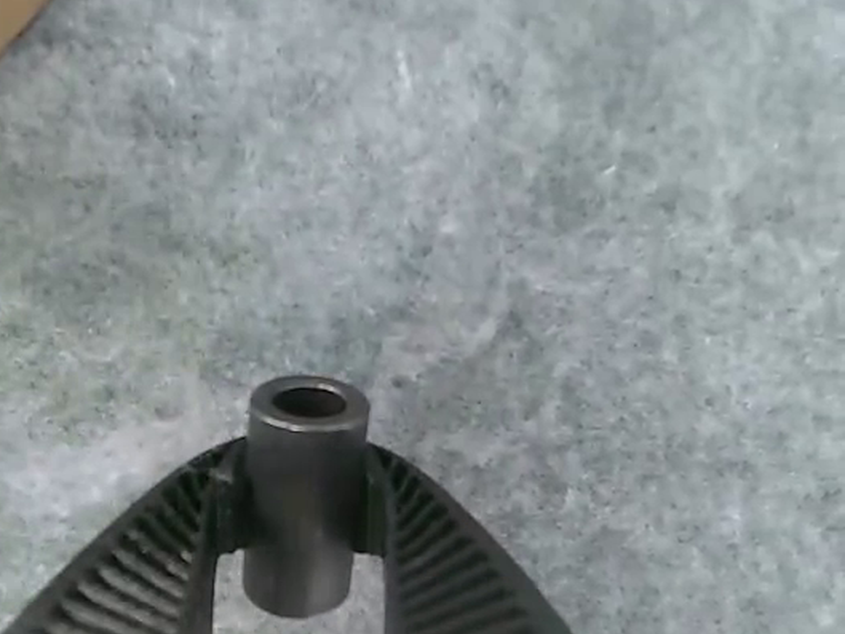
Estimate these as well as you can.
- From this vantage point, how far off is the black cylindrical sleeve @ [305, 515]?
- 4 inches or so.
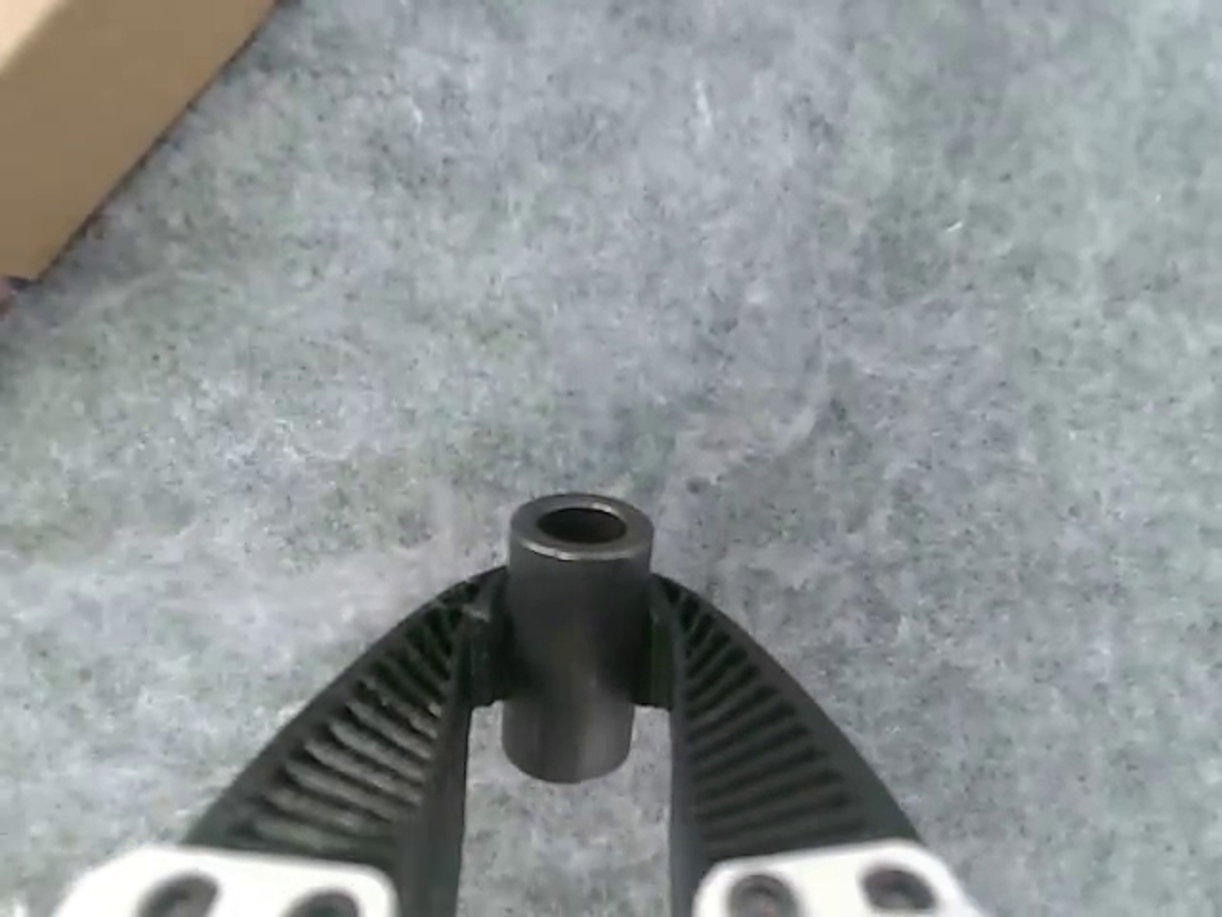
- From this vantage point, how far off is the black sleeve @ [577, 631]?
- 4 inches or so.
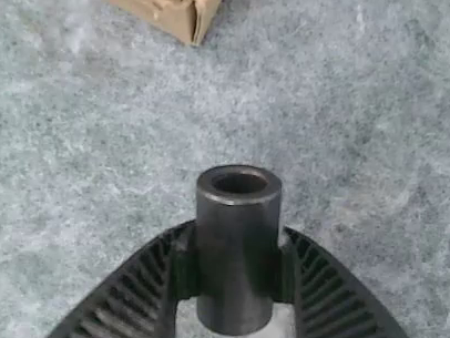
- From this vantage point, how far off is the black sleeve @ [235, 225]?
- 4 inches or so.
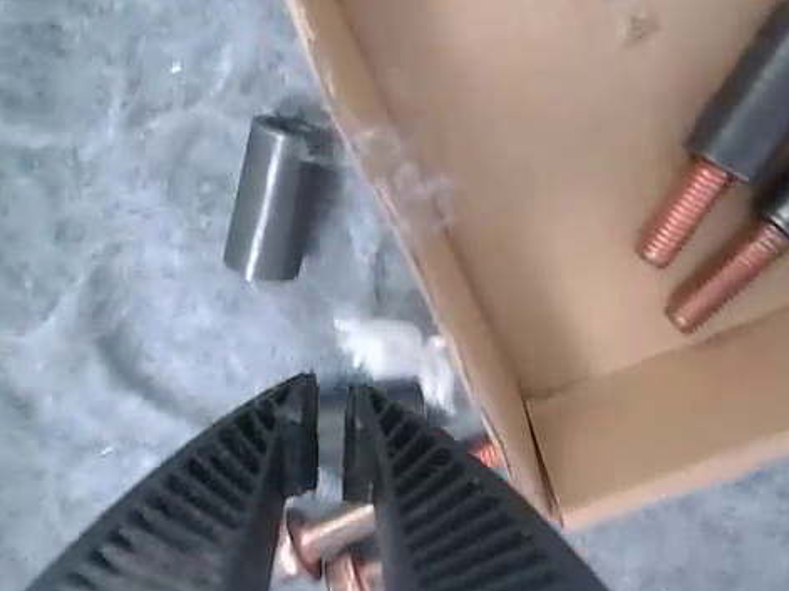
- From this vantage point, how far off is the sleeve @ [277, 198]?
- 6 inches or so.
